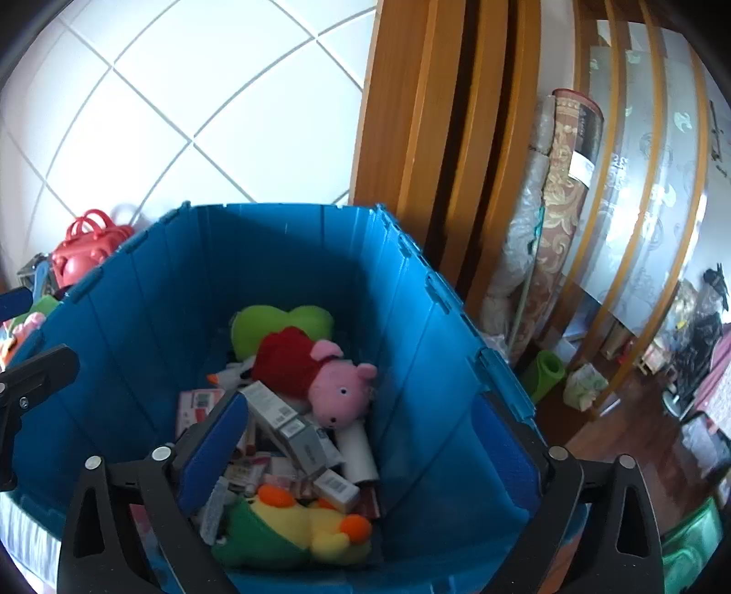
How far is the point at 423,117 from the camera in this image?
0.525 meters

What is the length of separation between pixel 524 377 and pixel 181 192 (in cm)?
141.1

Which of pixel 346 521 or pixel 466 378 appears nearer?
pixel 466 378

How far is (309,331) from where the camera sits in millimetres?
513

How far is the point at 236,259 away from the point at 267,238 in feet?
0.268

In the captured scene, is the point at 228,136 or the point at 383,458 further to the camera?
the point at 228,136

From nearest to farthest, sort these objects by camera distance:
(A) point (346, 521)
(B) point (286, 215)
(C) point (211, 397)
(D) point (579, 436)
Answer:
(A) point (346, 521)
(C) point (211, 397)
(B) point (286, 215)
(D) point (579, 436)

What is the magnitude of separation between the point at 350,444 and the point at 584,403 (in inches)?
40.08

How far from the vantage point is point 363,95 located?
1.741 ft

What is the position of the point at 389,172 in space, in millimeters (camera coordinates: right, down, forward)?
(70, -345, 631)

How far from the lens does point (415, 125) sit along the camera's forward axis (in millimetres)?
552

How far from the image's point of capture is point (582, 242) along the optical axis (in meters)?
0.833

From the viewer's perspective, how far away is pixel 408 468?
265 millimetres

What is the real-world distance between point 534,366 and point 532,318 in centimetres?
20.9

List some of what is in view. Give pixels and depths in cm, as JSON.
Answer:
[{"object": "rolled carpet", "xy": [562, 192], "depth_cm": 69.7}, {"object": "duck plush", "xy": [297, 526], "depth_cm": 23.0}, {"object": "deep blue bin", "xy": [274, 208], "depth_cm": 50.1}, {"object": "pink pig plush", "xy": [338, 393], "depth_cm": 37.7}]

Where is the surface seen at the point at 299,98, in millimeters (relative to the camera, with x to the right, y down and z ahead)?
(-154, -546, 554)

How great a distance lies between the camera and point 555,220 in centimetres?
75.0

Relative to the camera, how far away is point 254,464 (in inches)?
12.96
